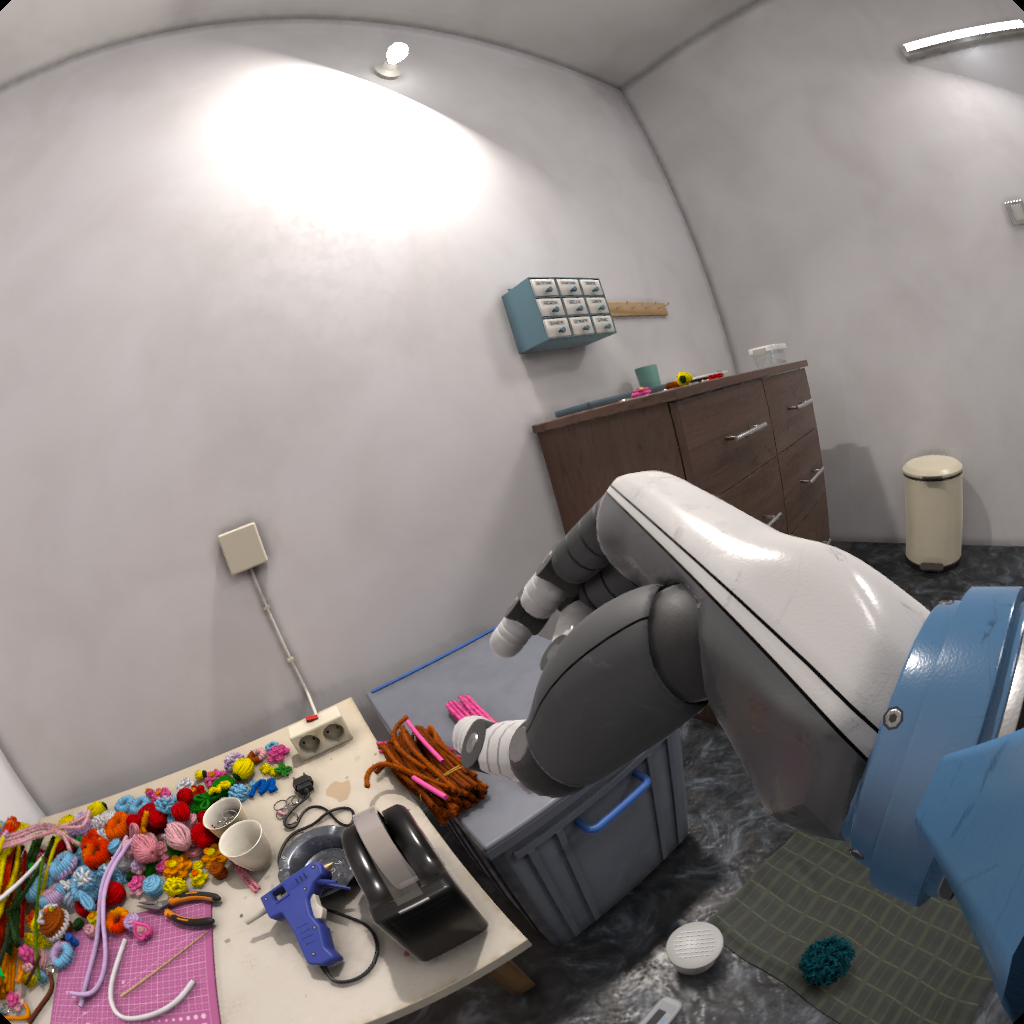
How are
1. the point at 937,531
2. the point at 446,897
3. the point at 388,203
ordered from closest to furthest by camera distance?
the point at 446,897, the point at 388,203, the point at 937,531

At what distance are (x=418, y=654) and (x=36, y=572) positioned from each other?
883 mm

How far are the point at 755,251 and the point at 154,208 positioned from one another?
205.5 cm

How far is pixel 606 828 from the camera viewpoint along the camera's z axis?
19.34 inches

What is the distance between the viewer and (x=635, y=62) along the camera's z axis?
1.193 m

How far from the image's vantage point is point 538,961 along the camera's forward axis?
439 millimetres

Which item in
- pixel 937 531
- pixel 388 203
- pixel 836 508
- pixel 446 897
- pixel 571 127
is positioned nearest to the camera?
pixel 446 897

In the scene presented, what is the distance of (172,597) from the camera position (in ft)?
2.120

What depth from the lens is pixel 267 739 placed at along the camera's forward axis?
65.9cm

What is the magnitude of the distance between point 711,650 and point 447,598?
0.925m

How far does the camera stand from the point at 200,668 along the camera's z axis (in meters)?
0.669

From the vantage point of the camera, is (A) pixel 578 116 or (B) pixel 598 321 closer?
(B) pixel 598 321

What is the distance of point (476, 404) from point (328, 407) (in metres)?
0.353

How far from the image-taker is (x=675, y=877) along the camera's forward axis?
21.29 inches

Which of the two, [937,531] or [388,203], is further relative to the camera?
[937,531]

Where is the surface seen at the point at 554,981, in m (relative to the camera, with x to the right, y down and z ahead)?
(0.068, 0.753, 0.393)

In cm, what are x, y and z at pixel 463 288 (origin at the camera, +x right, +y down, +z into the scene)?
(-12.3, -56.5, 98.8)

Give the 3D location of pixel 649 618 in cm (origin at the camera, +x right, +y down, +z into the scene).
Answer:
(3.4, 2.6, 10.1)

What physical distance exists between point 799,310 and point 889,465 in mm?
723

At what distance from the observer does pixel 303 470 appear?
0.798 metres

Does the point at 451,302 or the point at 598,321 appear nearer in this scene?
the point at 451,302

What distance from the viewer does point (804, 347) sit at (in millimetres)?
1399

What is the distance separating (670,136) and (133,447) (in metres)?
2.348
